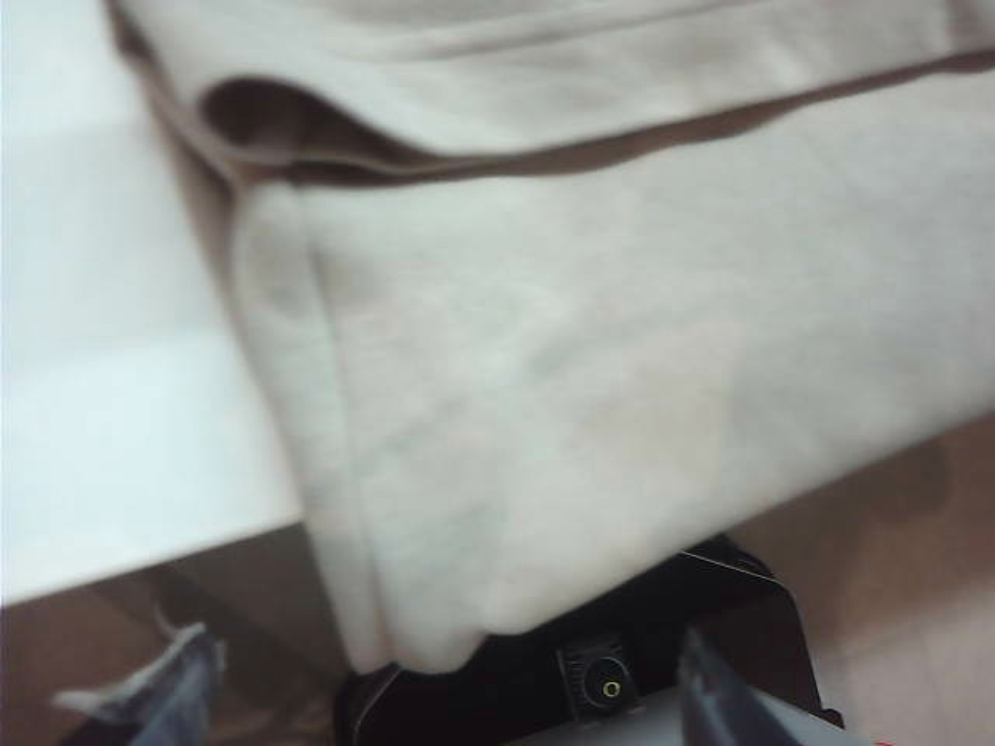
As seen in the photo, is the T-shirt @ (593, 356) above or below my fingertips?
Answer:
above
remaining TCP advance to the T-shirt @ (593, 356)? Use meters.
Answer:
0.064 m
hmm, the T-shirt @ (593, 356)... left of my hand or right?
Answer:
right
